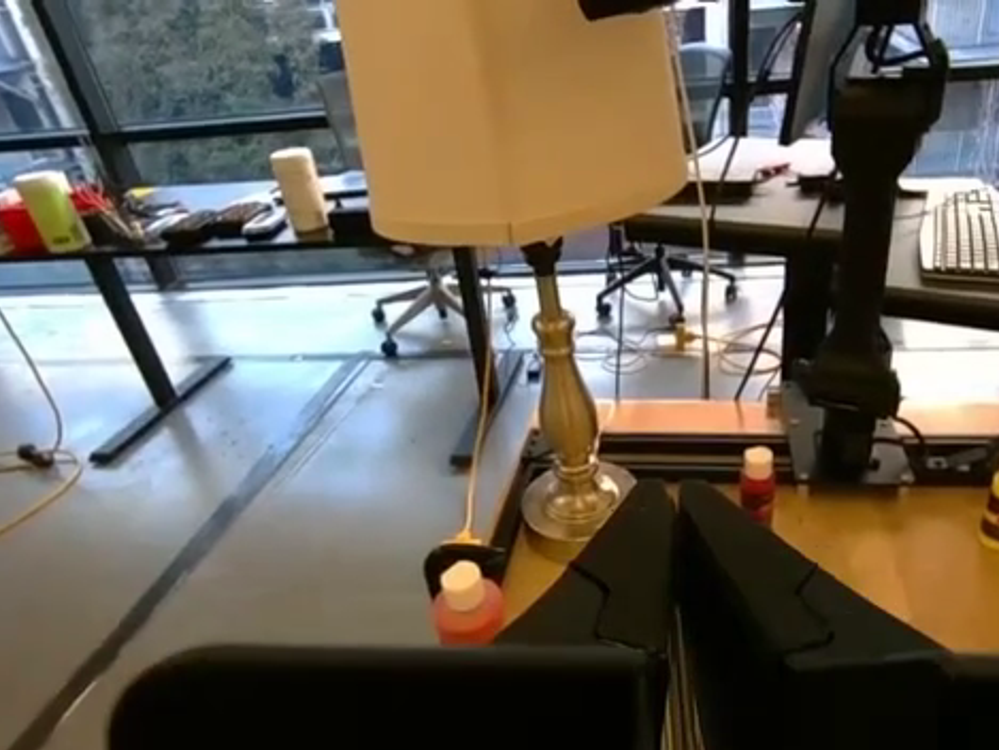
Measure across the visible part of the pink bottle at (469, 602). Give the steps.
Actual span ≈ 4.6 cm
Opposite edges: (435, 602), (501, 602)
Span in the image = 501 - 435 = 66 px
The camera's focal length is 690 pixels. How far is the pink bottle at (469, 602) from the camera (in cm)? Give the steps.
Depth = focal length · actual span / span in the image = 690 · 4.6 / 66 = 48.1 cm
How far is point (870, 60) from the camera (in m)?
0.57
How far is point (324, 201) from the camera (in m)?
2.08
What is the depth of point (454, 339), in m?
3.09
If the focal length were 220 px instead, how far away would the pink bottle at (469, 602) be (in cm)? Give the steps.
Depth = focal length · actual span / span in the image = 220 · 4.6 / 66 = 15.3 cm
